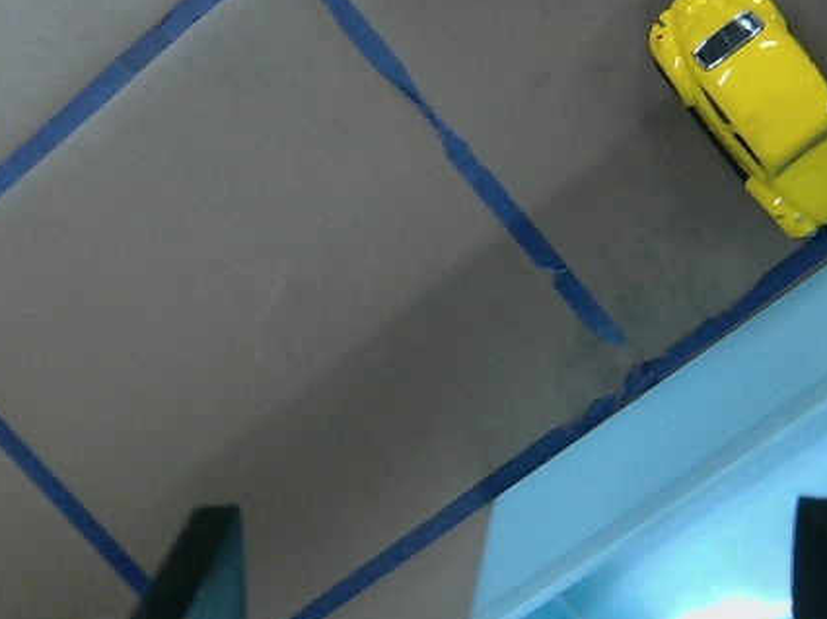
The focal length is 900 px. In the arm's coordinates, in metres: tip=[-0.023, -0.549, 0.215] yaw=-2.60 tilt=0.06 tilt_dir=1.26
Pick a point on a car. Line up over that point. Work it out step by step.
Car: at (724, 49)
Spot straight below the gripper: (500, 265)
Error right in the picture ≈ 0.082 m
Error up in the picture ≈ 0.087 m
Picture right, in the arm's axes = (cos(yaw), sin(yaw)) = (cos(-2.60), sin(-2.60)) = (-0.857, -0.516)
Picture up, in the arm's axes = (-sin(yaw), cos(yaw)) = (0.516, -0.857)
Move = error right × picture right + error up × picture up = 0.082 × (-0.857, -0.516) + 0.087 × (0.516, -0.857) = (-0.025, -0.117) m
Goal = tip + move = (-0.023, -0.549) + (-0.025, -0.117) = (-0.048, -0.666) m
Length of the move = √((-0.025)² + (-0.117)²) = 0.120 m
Lined up already (within 0.02 m)? 0.120 ≥ 0.02, so no
